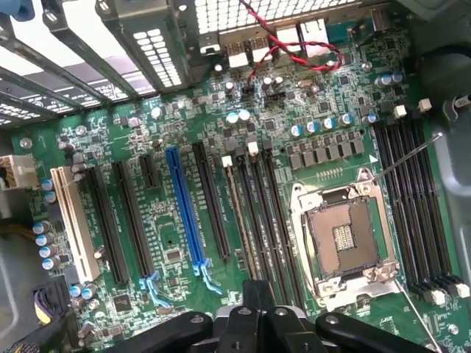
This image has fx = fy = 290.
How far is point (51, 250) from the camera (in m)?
0.216
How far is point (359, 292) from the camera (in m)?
0.228
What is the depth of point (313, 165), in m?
0.233
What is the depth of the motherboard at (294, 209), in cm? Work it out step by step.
Real span ~ 32.1 cm
Opposite edges: (42, 263), (439, 179)
Span in pixels = sqrt((439 - 42)**2 + (263 - 179)**2) = 406 px
Depth = focal length * real span / span in pixels = 290 * 32.1 / 406 = 22.9 cm
